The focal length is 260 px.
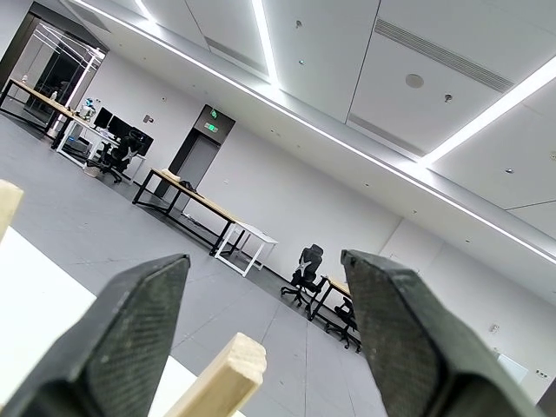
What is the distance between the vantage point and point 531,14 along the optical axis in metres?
1.406

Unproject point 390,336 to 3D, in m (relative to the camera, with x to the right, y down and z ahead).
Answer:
(0.029, 0.028, 0.068)

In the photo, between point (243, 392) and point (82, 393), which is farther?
point (243, 392)

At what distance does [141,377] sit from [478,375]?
7.4cm

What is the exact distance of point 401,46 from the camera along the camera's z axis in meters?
2.008

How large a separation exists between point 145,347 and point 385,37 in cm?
259.4

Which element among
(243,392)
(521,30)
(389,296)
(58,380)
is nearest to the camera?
(58,380)

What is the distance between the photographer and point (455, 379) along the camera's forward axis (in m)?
0.050

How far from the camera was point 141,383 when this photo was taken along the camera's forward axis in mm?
66

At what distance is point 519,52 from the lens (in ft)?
5.323

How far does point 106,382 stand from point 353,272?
72mm

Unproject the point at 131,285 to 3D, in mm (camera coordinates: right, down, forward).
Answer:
(-36, 14, 66)

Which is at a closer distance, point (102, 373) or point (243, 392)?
point (102, 373)

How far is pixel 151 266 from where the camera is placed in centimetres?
7.6

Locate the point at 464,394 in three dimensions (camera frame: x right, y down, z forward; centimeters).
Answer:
(3.7, 3.2, 5.1)

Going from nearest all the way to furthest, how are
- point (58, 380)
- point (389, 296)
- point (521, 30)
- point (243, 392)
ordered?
point (58, 380) → point (389, 296) → point (243, 392) → point (521, 30)

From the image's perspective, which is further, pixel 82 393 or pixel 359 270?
pixel 359 270

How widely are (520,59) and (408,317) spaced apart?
2.481 m

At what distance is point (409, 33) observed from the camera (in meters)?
1.884

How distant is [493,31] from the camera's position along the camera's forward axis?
159.8 cm

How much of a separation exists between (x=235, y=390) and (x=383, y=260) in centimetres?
9.9

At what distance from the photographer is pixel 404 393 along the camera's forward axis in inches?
2.48
